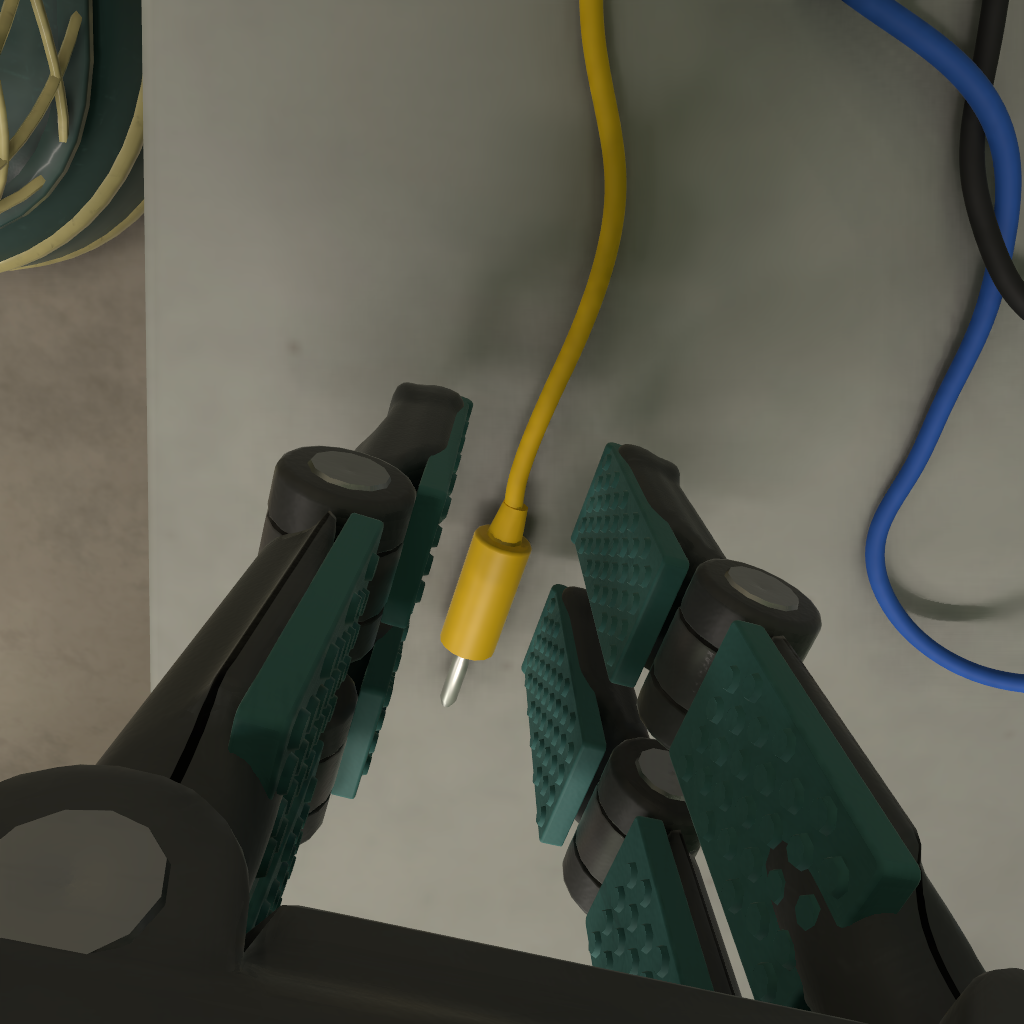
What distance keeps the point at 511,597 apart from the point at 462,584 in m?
0.01

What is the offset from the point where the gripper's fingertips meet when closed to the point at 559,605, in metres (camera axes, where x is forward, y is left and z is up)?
(0.012, -0.011, -0.004)

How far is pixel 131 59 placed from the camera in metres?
0.72

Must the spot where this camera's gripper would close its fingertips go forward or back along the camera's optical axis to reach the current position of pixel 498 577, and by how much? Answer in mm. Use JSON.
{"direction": "forward", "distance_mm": 34}

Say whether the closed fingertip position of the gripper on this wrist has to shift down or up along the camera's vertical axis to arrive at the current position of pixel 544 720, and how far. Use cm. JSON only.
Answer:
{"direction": "down", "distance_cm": 2.2}

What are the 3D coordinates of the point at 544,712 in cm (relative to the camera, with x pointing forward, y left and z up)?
(13.1, -0.6, -3.4)

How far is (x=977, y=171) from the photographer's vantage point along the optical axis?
13.7cm

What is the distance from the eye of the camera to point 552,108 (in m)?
0.14

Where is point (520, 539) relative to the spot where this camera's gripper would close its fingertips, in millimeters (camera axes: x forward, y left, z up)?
(36, -4, 7)

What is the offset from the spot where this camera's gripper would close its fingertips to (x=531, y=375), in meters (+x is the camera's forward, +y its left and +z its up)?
(0.030, -0.006, 0.041)

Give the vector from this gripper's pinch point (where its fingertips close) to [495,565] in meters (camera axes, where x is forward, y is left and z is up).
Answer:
(0.033, 0.001, 0.001)

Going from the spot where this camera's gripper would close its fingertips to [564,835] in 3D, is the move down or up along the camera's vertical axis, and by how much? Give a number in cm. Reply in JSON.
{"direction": "down", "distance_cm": 3.5}

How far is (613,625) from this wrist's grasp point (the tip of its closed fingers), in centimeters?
2.8

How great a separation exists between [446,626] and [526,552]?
2.6 centimetres

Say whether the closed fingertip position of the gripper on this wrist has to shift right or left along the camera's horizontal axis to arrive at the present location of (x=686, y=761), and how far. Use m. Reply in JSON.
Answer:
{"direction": "right", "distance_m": 0.022}

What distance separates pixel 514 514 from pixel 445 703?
0.169ft

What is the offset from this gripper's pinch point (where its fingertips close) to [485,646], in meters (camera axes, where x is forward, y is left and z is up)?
(0.042, 0.004, -0.017)

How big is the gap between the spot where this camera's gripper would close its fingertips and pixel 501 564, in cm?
3.3

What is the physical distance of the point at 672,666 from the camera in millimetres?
94

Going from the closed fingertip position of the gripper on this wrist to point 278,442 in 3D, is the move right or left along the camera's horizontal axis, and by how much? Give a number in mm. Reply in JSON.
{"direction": "left", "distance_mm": 48}
